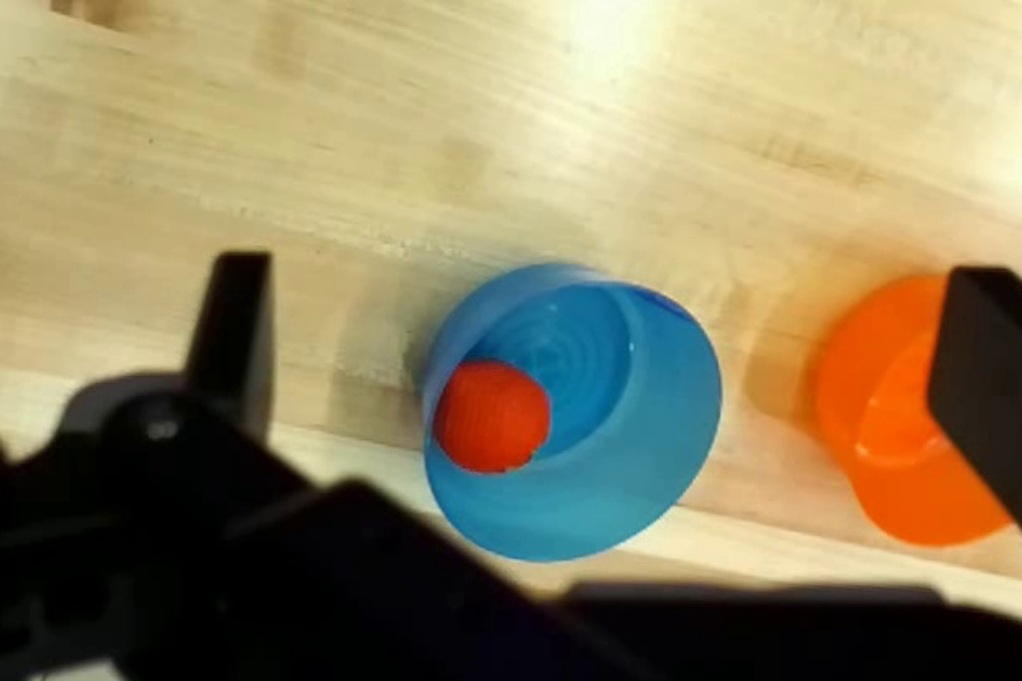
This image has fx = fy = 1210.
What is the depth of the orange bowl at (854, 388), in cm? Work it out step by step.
True span ≈ 11.2 cm
Edges: (861, 298), (929, 546)
Apparent span = √((929 - 861)² + (546 - 298)²) = 257 px
Depth = focal length × true span / apparent span = 1210 × 11.2 / 257 = 52.7 cm
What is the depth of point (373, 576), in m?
0.087
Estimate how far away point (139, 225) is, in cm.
43.5
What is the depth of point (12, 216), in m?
0.423
